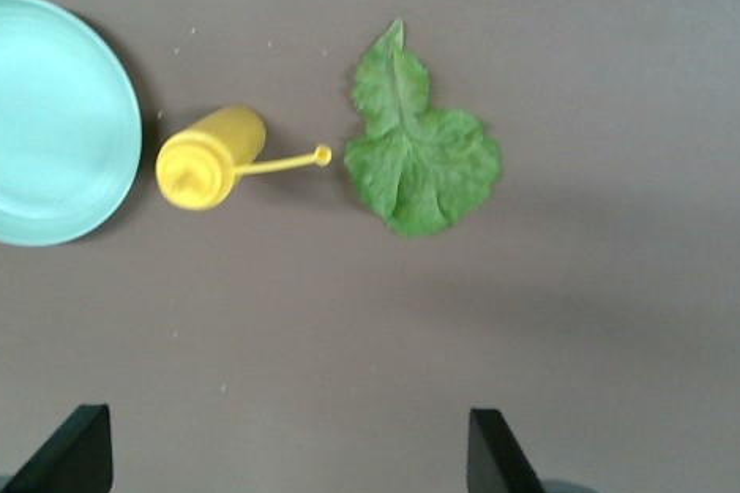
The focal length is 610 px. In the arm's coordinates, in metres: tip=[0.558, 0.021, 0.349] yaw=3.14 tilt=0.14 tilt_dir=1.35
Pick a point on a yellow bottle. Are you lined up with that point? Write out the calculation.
Yellow bottle: pixel (199, 165)
Going straight down, the gripper lands at: (330, 166)
Error right in the picture ~ -0.070 m
Error up in the picture ~ 0.032 m
Picture right, in the arm's axes = (cos(yaw), sin(yaw)) = (cos(3.14), sin(3.14)) = (-1.000, 0.002)
Picture up, in the arm's axes = (-sin(yaw), cos(yaw)) = (-0.002, -1.000)
Move = error right * picture right + error up * picture up = -0.070 * (-1.000, 0.002) + 0.032 * (-0.002, -1.000) = (0.070, -0.032) m
Goal = tip + move = (0.558, 0.021) + (0.070, -0.032) = (0.628, -0.011) m
Length of the move = sqrt(0.070**2 + (-0.032)**2) = 0.077 m
Lined up (within 0.02 m)? 0.077 >= 0.02, so no
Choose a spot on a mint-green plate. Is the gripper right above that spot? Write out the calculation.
Mint-green plate: pixel (13, 106)
Going straight down, the gripper lands at: (330, 166)
Error right in the picture ~ -0.256 m
Error up in the picture ~ 0.052 m
Picture right, in the arm's axes = (cos(yaw), sin(yaw)) = (cos(3.14), sin(3.14)) = (-1.000, 0.002)
Picture up, in the arm's axes = (-sin(yaw), cos(yaw)) = (-0.002, -1.000)
Move = error right * picture right + error up * picture up = -0.256 * (-1.000, 0.002) + 0.052 * (-0.002, -1.000) = (0.256, -0.053) m
Goal = tip + move = (0.558, 0.021) + (0.256, -0.053) = (0.814, -0.032) m
Length of the move = sqrt(0.256**2 + (-0.053)**2) = 0.261 m
Lined up (within 0.02 m)? 0.261 >= 0.02, so no
